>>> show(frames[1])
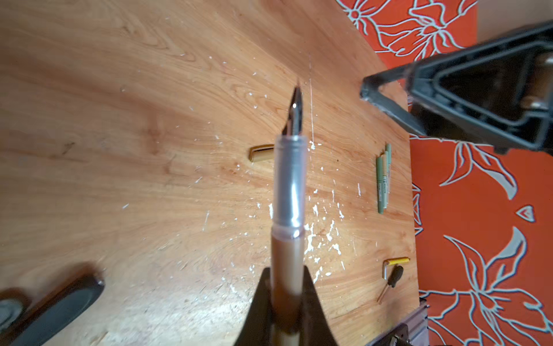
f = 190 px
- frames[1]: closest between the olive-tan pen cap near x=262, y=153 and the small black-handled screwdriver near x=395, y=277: The olive-tan pen cap.
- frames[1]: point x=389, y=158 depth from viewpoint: 56.8 cm.
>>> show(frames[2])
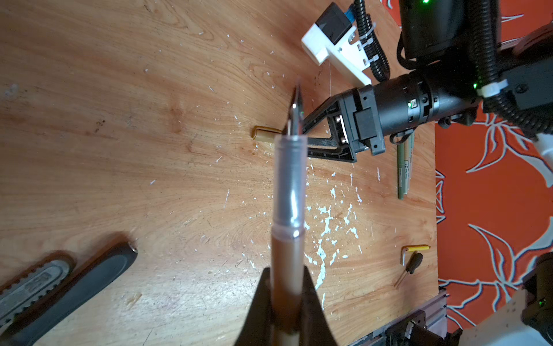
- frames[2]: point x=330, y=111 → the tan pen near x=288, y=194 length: 16.1 cm.
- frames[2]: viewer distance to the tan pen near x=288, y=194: 6.0 cm.
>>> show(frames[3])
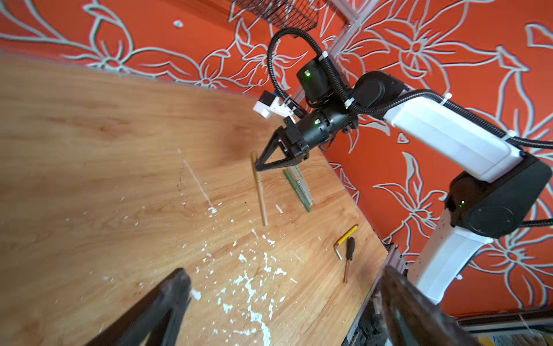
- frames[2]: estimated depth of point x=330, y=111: 20.1 cm.
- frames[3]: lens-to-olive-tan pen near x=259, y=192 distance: 49.4 cm.
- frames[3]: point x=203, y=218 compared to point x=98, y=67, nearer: Point x=203, y=218.
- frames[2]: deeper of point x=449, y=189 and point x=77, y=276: Point x=449, y=189.
